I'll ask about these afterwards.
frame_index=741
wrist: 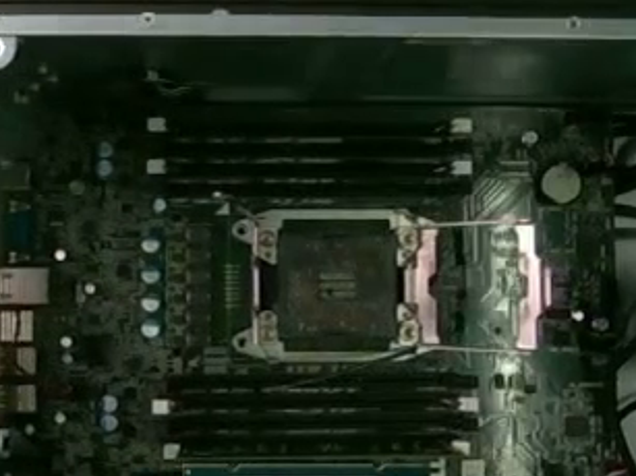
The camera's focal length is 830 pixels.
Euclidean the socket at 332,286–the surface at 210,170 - 8.3 centimetres
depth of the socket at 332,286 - 40.9 centimetres
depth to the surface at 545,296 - 41.6 centimetres
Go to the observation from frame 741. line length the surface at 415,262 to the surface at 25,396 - 19.8 centimetres
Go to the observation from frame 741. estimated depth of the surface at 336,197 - 41.3 centimetres
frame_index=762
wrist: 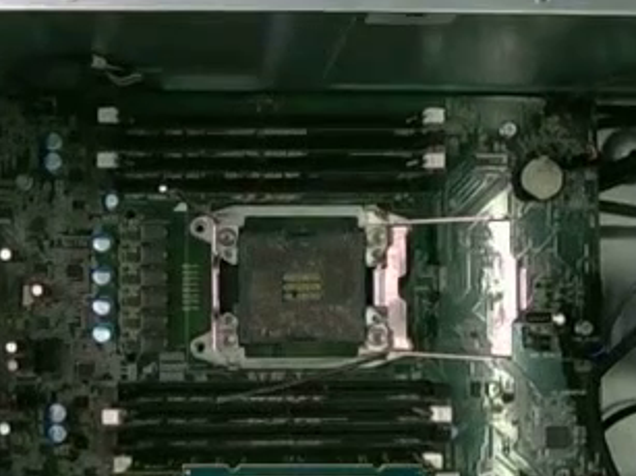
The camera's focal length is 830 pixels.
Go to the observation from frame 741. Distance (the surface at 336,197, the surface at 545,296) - 11.4 centimetres
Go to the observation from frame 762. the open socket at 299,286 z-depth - 38.2 centimetres
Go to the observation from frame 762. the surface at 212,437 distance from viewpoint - 37.3 centimetres
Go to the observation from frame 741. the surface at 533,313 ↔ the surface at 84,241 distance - 22.7 centimetres
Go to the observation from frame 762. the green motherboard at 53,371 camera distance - 36.9 centimetres
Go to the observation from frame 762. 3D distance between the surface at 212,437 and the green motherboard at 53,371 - 7.9 centimetres
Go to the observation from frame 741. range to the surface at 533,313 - 42.2 centimetres
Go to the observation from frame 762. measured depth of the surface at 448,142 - 39.7 centimetres
